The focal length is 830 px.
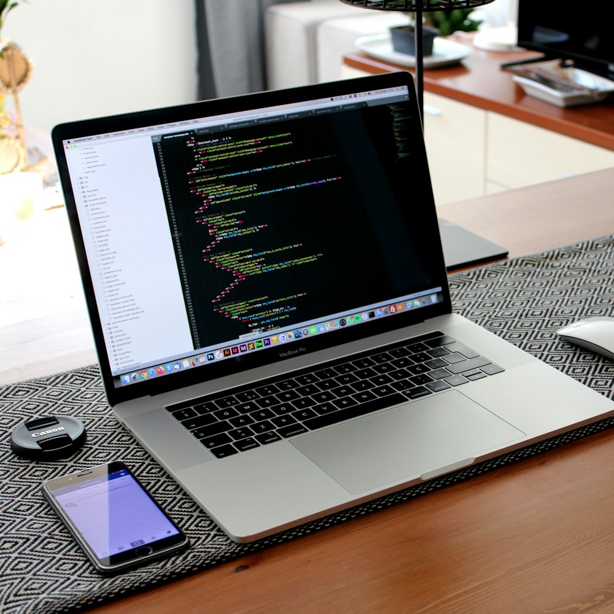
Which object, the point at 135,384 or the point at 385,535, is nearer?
the point at 385,535

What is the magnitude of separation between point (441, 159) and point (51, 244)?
4.69 feet

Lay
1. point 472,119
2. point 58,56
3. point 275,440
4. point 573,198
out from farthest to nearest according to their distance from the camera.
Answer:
point 58,56
point 472,119
point 573,198
point 275,440

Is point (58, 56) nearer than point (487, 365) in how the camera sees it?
No

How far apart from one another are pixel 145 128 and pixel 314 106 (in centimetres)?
18

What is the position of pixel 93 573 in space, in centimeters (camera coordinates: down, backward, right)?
(19, -60, -16)

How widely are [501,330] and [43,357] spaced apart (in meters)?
0.52

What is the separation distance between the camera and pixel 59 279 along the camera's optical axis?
1256 mm

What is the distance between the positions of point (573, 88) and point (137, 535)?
5.87 ft

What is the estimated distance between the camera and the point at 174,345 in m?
0.81

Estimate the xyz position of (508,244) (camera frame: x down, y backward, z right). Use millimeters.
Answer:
(-88, -1173, 285)

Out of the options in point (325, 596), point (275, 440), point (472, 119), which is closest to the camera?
point (325, 596)

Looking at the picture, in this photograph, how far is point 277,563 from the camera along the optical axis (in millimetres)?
618

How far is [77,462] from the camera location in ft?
2.40

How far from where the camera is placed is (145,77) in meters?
3.77

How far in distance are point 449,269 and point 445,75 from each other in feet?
4.95

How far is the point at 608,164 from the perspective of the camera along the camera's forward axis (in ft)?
6.09

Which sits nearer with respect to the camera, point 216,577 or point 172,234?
point 216,577

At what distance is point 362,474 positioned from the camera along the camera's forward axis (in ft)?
2.25

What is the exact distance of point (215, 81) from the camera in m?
3.73

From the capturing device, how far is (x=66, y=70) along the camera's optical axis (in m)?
3.58

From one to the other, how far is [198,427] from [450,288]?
16.7 inches

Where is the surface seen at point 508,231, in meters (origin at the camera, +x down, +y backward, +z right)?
(-0.11, -1.22, 0.30)
